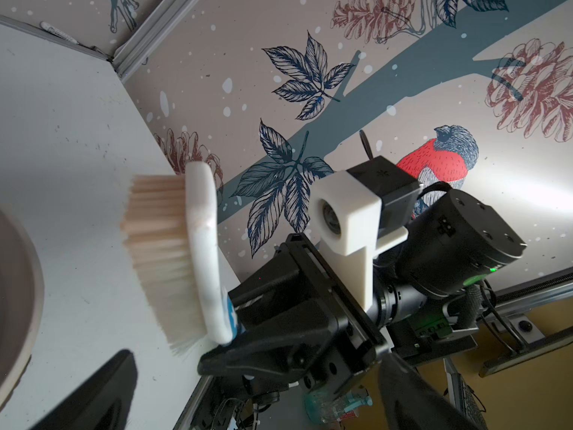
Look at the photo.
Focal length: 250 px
Input: Give the straight-line distance between the white scrub brush near (200,252) and the tool tip. (in metres)
Output: 0.047
